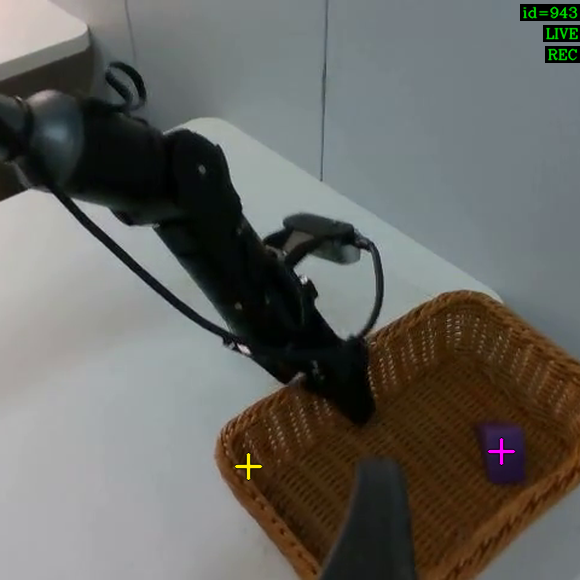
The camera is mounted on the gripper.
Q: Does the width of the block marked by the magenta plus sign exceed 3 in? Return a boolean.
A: False
